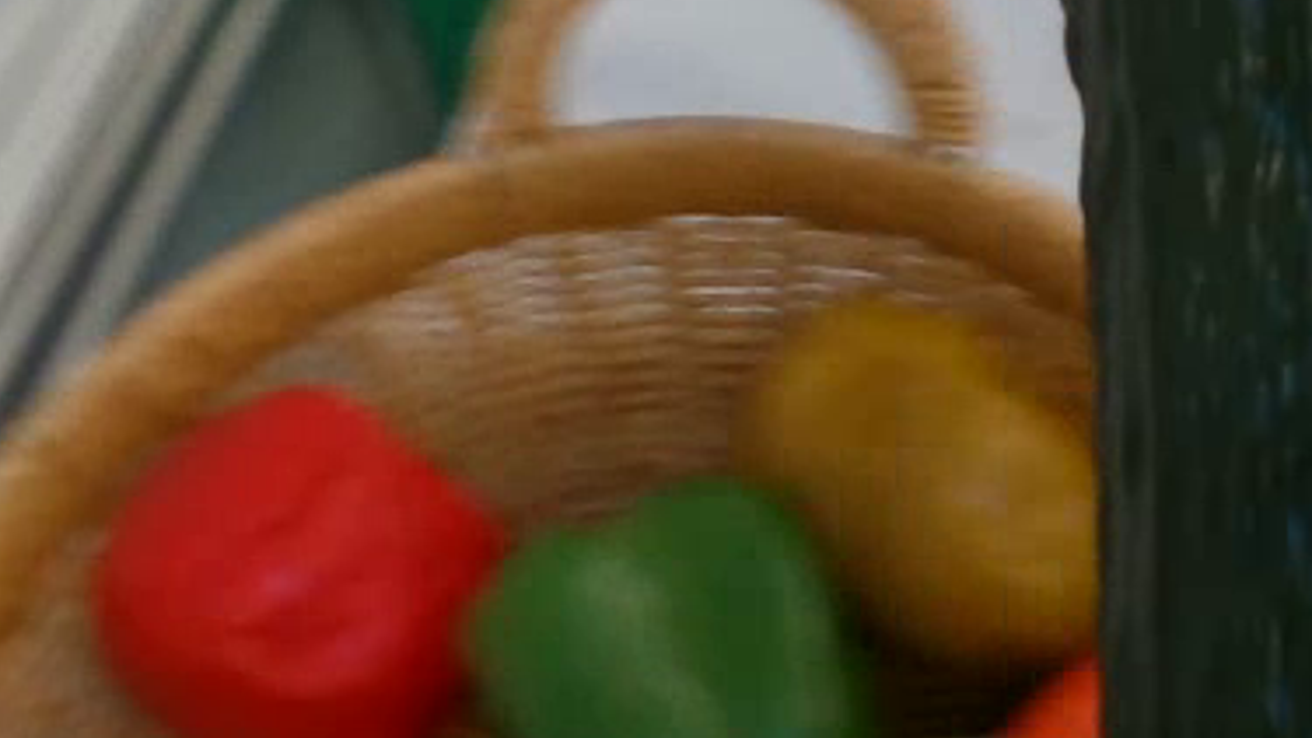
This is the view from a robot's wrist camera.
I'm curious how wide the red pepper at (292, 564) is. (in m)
0.072 metres

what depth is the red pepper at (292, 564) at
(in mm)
391 millimetres

